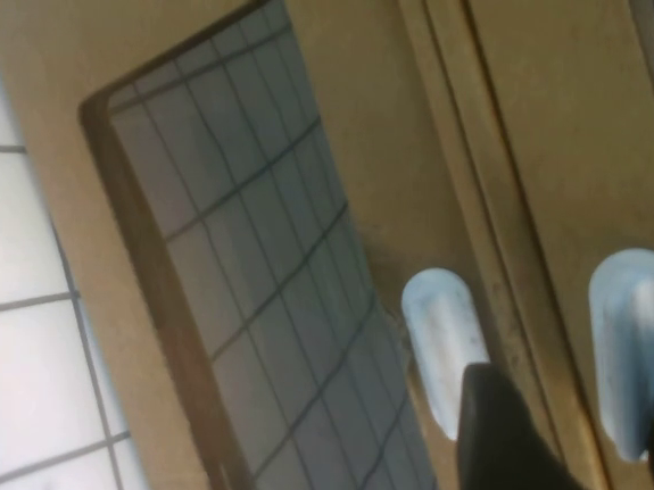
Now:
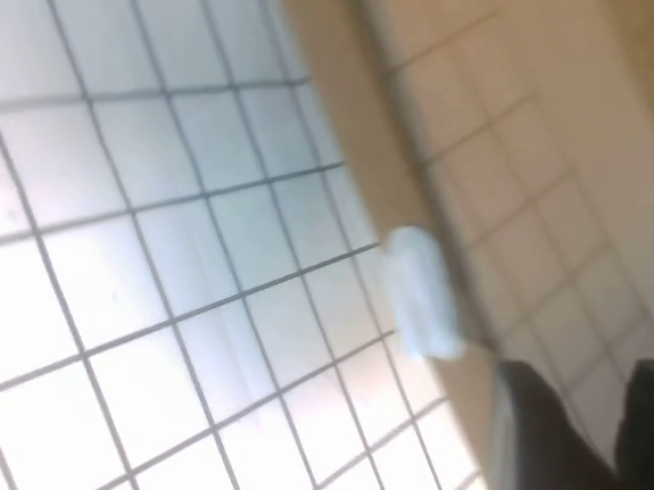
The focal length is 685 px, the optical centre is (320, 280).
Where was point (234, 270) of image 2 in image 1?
out of view
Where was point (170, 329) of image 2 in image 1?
out of view
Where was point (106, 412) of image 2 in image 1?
out of view
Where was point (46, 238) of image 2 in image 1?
out of view
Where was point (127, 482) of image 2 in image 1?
out of view
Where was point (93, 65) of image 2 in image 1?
out of view
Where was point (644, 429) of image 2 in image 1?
on the gripper
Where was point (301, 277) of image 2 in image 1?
out of view
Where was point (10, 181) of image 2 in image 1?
out of view
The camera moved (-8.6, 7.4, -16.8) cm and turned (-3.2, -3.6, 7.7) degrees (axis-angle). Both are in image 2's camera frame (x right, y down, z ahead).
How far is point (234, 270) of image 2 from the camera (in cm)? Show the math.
Match in image 1: out of view, so can't triangulate
Depth ≈ 32.4 cm
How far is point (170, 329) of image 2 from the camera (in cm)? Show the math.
Match in image 1: out of view, so can't triangulate
Depth ≈ 29.4 cm
